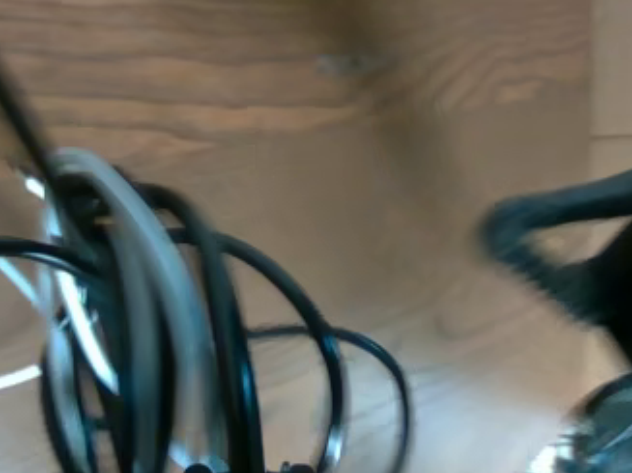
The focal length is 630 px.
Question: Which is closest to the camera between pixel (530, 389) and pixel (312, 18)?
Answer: Pixel (312, 18)

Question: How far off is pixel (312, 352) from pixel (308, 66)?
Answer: Around 7.9 inches

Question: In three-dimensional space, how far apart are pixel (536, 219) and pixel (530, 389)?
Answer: Around 25.4 inches

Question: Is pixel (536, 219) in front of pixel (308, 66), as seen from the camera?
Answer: Yep

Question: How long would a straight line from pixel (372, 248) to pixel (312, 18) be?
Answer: Around 7.0 inches

